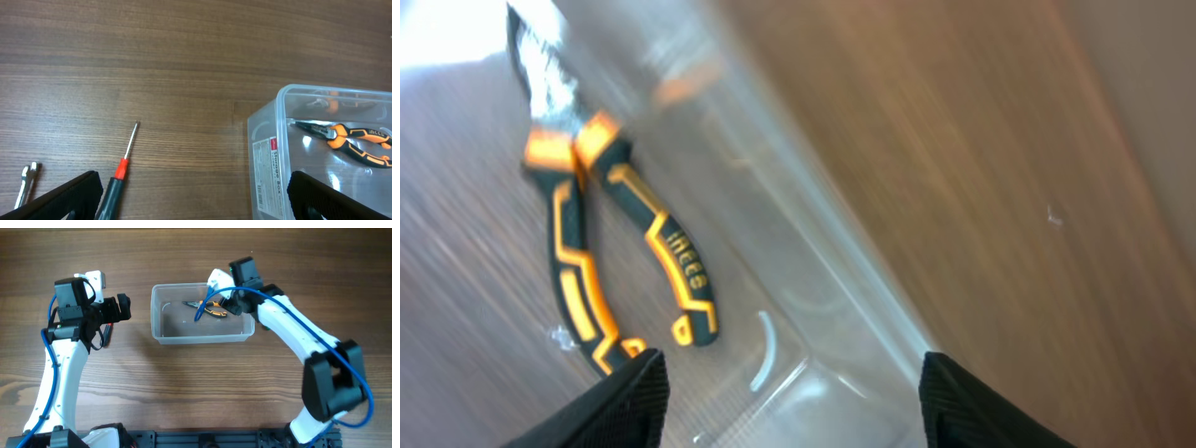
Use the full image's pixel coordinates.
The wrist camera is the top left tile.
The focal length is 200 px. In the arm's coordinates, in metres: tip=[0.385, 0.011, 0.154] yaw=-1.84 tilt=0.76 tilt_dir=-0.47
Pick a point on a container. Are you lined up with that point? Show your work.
Container: at (269, 165)
Where the gripper would land, going straight down: (170, 172)
Error right in the picture ≈ 0.099 m
Error up in the picture ≈ 0.009 m
Picture right, in the arm's axes = (cos(yaw), sin(yaw)) = (cos(-1.84), sin(-1.84)) = (-0.266, -0.964)
Picture up, in the arm's axes = (-sin(yaw), cos(yaw)) = (0.964, -0.266)
Move = error right · picture right + error up · picture up = 0.099 · (-0.266, -0.964) + 0.009 · (0.964, -0.266) = (-0.018, -0.098) m
Goal = tip + move = (0.385, 0.011) + (-0.018, -0.098) = (0.367, -0.087) m
Distance to move = √((-0.018)² + (-0.098)²) = 0.100 m
Lined up (within 0.02 m)? 0.100 ≥ 0.02, so no
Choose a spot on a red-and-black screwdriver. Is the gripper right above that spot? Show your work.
Red-and-black screwdriver: at (119, 177)
Where the gripper would land, going straight down: (170, 172)
Error right in the picture ≈ -0.060 m
Error up in the picture ≈ -0.006 m
Picture right, in the arm's axes = (cos(yaw), sin(yaw)) = (cos(-1.84), sin(-1.84)) = (-0.266, -0.964)
Picture up, in the arm's axes = (-sin(yaw), cos(yaw)) = (0.964, -0.266)
Move = error right · picture right + error up · picture up = -0.060 · (-0.266, -0.964) + (-0.006) · (0.964, -0.266) = (0.010, 0.059) m
Goal = tip + move = (0.385, 0.011) + (0.010, 0.059) = (0.395, 0.070) m
Distance to move = √(0.010² + 0.059²) = 0.060 m
Lined up (within 0.02 m)? 0.060 ≥ 0.02, so no
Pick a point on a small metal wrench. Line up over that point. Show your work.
Small metal wrench: at (25, 183)
Where the gripper would land, going straight down: (170, 172)
Error right in the picture ≈ -0.159 m
Error up in the picture ≈ -0.012 m
Picture right, in the arm's axes = (cos(yaw), sin(yaw)) = (cos(-1.84), sin(-1.84)) = (-0.266, -0.964)
Picture up, in the arm's axes = (-sin(yaw), cos(yaw)) = (0.964, -0.266)
Move = error right · picture right + error up · picture up = -0.159 · (-0.266, -0.964) + (-0.012) · (0.964, -0.266) = (0.031, 0.156) m
Goal = tip + move = (0.385, 0.011) + (0.031, 0.156) = (0.416, 0.167) m
Distance to move = √(0.031² + 0.156²) = 0.159 m
Already lined up (within 0.02 m)? 0.159 ≥ 0.02, so no
